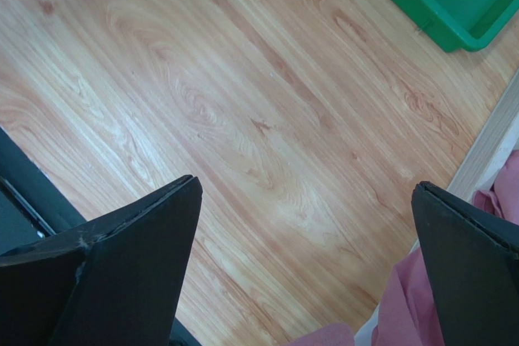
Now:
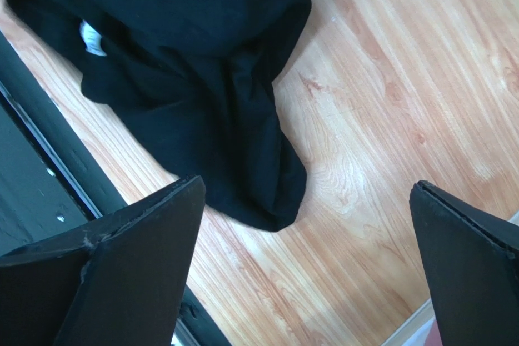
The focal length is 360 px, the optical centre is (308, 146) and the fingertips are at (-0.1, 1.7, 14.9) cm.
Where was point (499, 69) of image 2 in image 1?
[400, 95]
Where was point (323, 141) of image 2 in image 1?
[278, 170]
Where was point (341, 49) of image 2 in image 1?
[281, 96]
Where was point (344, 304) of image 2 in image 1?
[318, 307]
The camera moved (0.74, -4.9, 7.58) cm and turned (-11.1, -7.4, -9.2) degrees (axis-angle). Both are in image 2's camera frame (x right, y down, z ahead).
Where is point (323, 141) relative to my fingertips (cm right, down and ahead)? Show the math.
Match in image 1: (278, 170)
Lens distortion: small
Corrected for the turn = (278, 170) rotated by (11.1, 7.4, 9.2) degrees = (327, 99)
Parallax in y = 99 - 141 = -42 px
Pixels from centre = 99 - 146 = -47 px
Depth = (focal length · move down - pixels from centre · move ahead) / parallax = (360 · (-4.9) - (-47) · 7.58) / (-42) = (-1764 - (-356.26)) / (-42) = -1407.74 / (-42) = 33.5 cm
Right of the camera = (x - centre x) · depth / focal length = (323 - 308) · 33.5 / 360 = 1.4 cm
Down from the camera = (y - centre y) · depth / focal length = (141 - 146) · 33.5 / 360 = -0.5 cm
From the fingertips = (right, down, depth) - fingertips = (1.4, -0.5, 33.5) - (-0.1, 1.7, 14.9) = (1.5, -2.2, 18.6) cm
Between the fingers? no
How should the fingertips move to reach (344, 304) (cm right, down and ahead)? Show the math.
Match in image 1: (318, 307)
Lens distortion: small
Corrected for the turn = (318, 307) rotated by (11.1, 7.4, 9.2) degrees = (344, 233)
Parallax in y = 233 - 304 = -71 px
Pixels from centre = 233 - 146 = 87 px
Depth = (focal length · move down - pixels from centre · move ahead) / parallax = (360 · (-4.9) - 87 · 7.58) / (-71) = (-1764 - 659.46) / (-71) = -2423.46 / (-71) = 34.1 cm
Right of the camera = (x - centre x) · depth / focal length = (344 - 308) · 34.1 / 360 = 3.4 cm
Down from the camera = (y - centre y) · depth / focal length = (304 - 146) · 34.1 / 360 = 15.0 cm
From the fingertips = (right, down, depth) - fingertips = (3.4, 15.0, 34.1) - (-0.1, 1.7, 14.9) = (3.5, 13.3, 19.2) cm
Between the fingers? no
